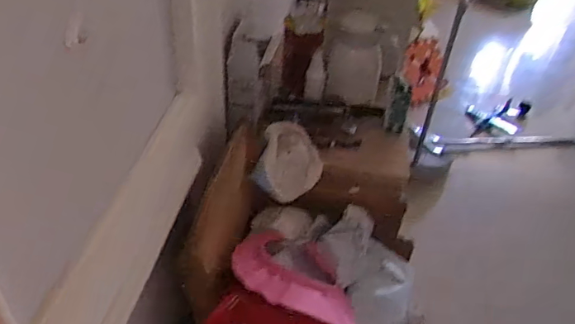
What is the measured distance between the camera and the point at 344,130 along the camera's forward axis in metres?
1.220

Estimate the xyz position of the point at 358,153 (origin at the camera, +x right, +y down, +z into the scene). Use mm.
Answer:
(173, -21, 1199)

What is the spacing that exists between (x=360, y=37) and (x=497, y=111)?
1727 millimetres

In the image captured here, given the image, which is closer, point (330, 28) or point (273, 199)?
point (273, 199)

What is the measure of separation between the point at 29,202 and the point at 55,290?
9.7 cm

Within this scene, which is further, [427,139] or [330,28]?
[427,139]

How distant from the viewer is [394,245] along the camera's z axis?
110.1 cm

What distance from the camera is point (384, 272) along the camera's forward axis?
1.129 metres

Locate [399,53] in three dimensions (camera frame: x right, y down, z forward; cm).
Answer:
(25.7, -25.0, 113.9)

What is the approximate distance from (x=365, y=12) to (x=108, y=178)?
81.3cm

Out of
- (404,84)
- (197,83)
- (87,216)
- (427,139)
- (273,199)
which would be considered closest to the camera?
(87,216)

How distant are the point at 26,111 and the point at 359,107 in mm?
876

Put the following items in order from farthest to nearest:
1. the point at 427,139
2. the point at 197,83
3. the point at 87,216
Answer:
the point at 427,139 → the point at 197,83 → the point at 87,216

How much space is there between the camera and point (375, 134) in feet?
3.916

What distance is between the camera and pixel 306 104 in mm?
1252

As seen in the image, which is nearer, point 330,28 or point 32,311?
point 32,311

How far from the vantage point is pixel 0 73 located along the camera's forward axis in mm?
440

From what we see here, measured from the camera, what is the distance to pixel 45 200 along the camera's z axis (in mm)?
450

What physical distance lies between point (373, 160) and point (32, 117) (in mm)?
845

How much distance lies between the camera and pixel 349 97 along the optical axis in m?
1.224

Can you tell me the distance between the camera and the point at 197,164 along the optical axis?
0.840m

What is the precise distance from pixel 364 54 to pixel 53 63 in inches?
33.51

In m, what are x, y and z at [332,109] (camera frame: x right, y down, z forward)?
(0.113, -0.131, 1.240)
